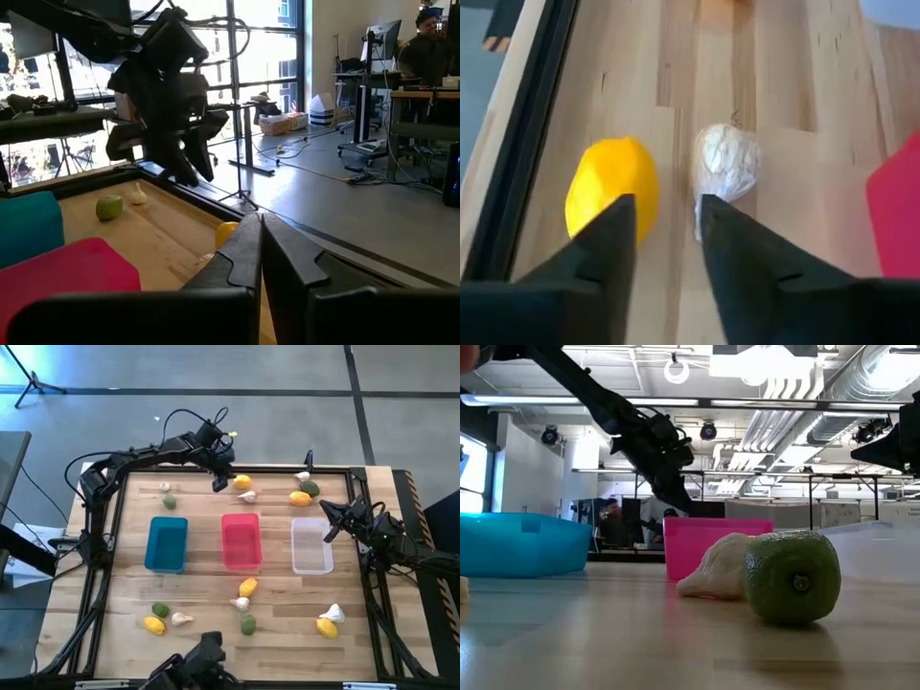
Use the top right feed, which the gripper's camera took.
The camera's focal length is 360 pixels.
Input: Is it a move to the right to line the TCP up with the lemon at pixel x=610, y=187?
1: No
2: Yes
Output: 1
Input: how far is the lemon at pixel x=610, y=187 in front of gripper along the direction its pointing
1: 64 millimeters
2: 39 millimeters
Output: 1
